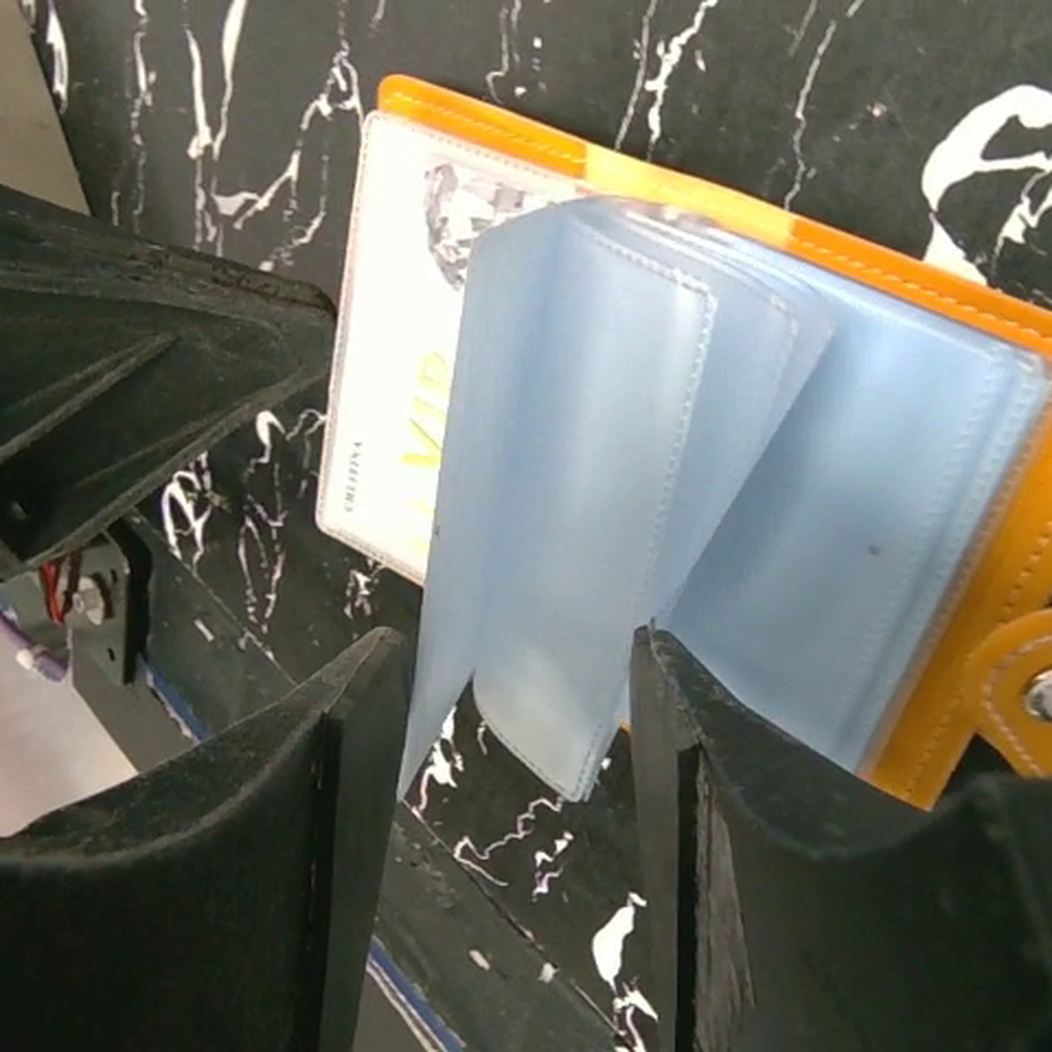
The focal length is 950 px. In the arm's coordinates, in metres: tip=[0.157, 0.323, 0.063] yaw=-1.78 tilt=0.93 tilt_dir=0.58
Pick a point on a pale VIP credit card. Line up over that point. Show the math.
Pale VIP credit card: at (441, 187)
Going straight down, the gripper lands at: (581, 620)
Error right in the image: about -0.045 m
Error up in the image: about 0.072 m
Image right, in the arm's axes = (cos(yaw), sin(yaw)) = (cos(-1.78), sin(-1.78)) = (-0.208, -0.978)
Image up, in the arm's axes = (-sin(yaw), cos(yaw)) = (0.978, -0.208)
Move = error right * image right + error up * image up = -0.045 * (-0.208, -0.978) + 0.072 * (0.978, -0.208) = (0.080, 0.029) m
New position = tip + move = (0.157, 0.323) + (0.080, 0.029) = (0.237, 0.352) m
Length of the move = sqrt(0.080^2 + 0.029^2) = 0.085 m
Lined up before moving (within 0.02 m)? 0.085 >= 0.02, so no
